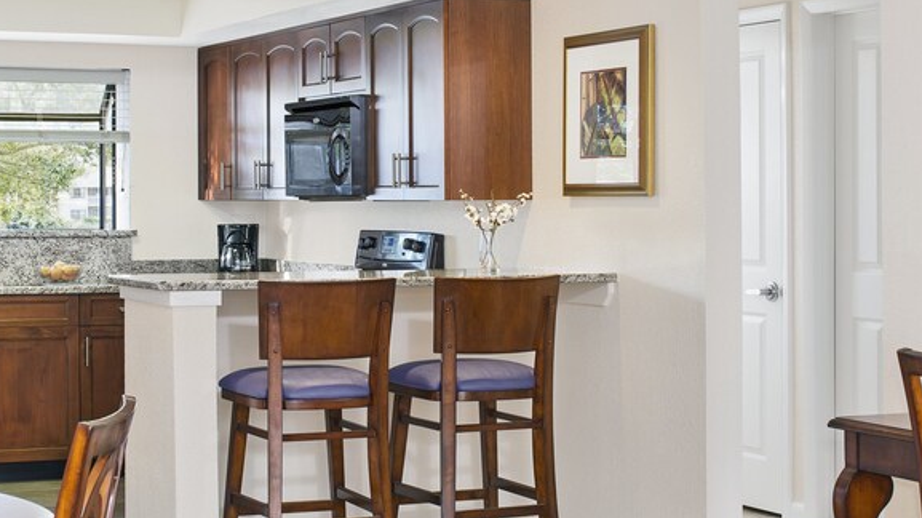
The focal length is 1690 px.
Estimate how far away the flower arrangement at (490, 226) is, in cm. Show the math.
Endpoints: (492, 198), (492, 272)
True size ≈ 25.7 cm
Size in pixels = 272 − 198 = 74 px
Distance = focal length × true size / size in pixels = 1690 × 25.7 / 74 = 586.9 cm
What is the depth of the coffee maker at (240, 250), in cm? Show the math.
Endpoints: (238, 222), (238, 272)
True size ≈ 24.3 cm
Size in pixels = 272 − 222 = 50 px
Distance = focal length × true size / size in pixels = 1690 × 24.3 / 50 = 821.3 cm
